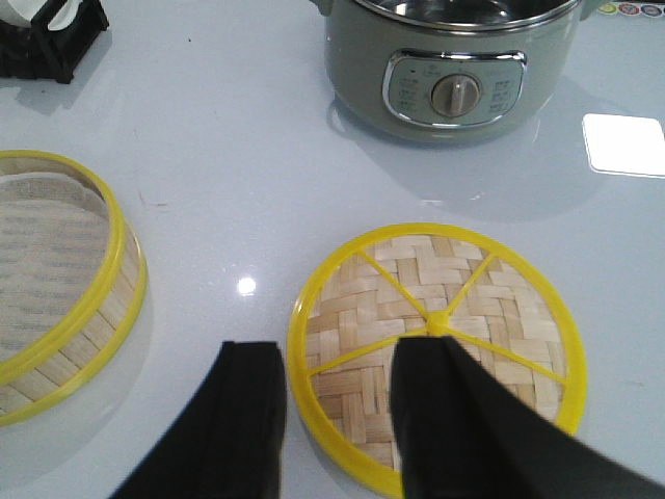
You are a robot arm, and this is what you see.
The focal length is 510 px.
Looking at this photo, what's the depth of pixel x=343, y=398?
0.356 meters.
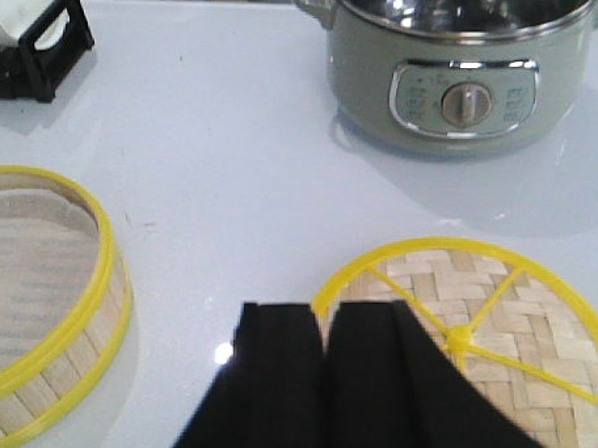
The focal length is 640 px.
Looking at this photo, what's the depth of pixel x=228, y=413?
0.085 meters.
